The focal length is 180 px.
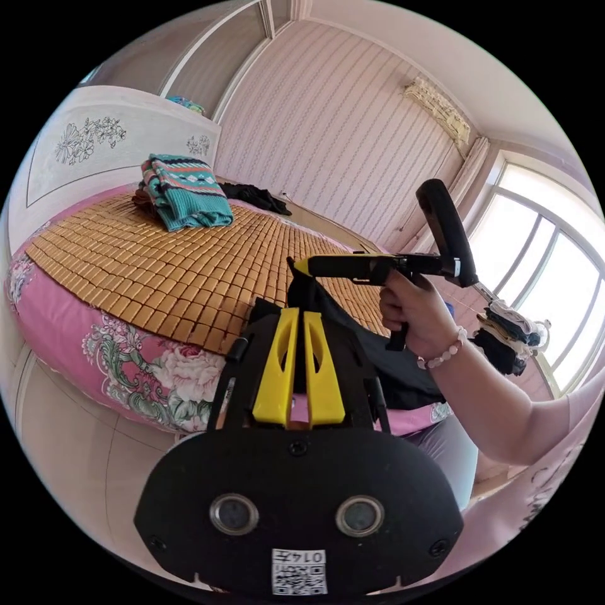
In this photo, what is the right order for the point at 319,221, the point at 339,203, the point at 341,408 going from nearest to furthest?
1. the point at 341,408
2. the point at 319,221
3. the point at 339,203

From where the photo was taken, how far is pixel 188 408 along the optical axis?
0.690 feet

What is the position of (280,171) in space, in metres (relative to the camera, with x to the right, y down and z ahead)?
(-0.329, -1.741, 1.857)

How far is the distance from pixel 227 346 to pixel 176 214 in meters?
0.511

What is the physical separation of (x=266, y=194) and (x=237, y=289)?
1145 mm

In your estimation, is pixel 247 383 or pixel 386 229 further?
pixel 386 229

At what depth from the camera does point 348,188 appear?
203.5 centimetres

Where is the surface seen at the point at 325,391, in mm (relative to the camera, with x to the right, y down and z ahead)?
(8, 35, 70)

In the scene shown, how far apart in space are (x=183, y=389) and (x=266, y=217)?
3.394 ft

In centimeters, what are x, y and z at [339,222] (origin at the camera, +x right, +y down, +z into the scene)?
(48.1, -123.0, 235.7)

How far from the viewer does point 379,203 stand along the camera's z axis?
2.174 metres

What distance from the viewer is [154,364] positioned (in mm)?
211

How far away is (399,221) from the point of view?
7.628ft

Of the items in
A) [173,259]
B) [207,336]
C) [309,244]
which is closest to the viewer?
[207,336]

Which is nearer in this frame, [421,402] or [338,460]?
[338,460]

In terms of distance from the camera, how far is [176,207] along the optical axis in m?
0.438

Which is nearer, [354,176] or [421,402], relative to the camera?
[421,402]

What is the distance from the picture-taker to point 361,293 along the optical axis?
0.770 meters

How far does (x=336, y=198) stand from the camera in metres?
2.130

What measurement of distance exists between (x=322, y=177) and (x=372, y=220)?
95.4cm

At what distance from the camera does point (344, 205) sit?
7.225 feet

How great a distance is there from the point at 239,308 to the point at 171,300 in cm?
14.9

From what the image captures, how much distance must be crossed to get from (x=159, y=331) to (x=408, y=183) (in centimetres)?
303.6
